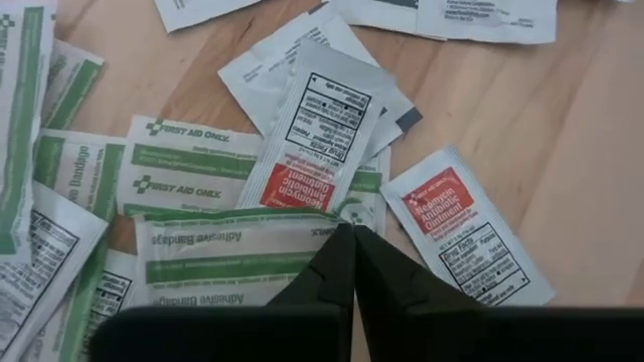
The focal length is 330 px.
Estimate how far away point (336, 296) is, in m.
0.061
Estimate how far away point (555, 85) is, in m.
0.121
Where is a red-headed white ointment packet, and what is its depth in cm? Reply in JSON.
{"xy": [338, 91], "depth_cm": 11.4}
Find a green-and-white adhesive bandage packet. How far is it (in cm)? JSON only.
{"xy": [222, 259], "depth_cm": 10.7}
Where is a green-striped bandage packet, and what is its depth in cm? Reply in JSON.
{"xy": [74, 64], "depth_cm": 11.4}
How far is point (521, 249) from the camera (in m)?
0.112
